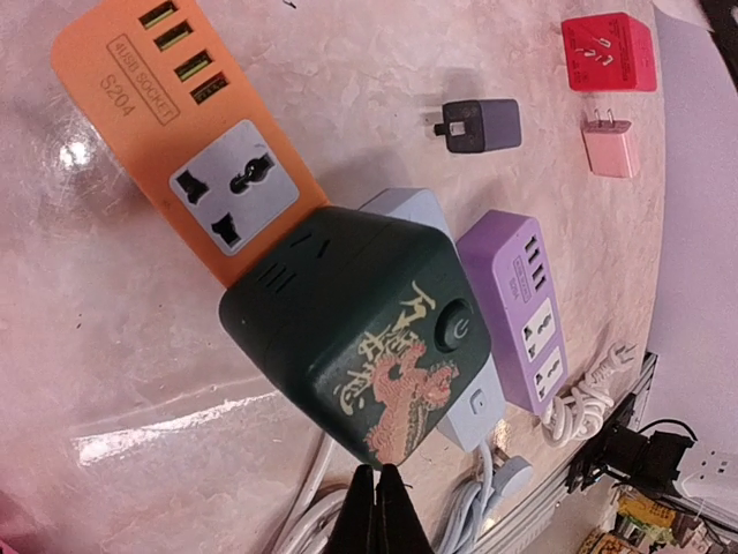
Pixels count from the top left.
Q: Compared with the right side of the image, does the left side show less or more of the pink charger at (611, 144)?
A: Less
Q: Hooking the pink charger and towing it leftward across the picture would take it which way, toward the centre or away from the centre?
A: Toward the centre
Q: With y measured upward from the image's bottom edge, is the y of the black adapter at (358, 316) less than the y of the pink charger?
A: Yes
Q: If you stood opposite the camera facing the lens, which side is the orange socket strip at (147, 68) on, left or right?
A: Right
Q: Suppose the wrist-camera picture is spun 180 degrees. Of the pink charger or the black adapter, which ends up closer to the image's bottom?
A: The pink charger
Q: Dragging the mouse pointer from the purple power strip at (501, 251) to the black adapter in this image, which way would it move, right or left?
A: Left
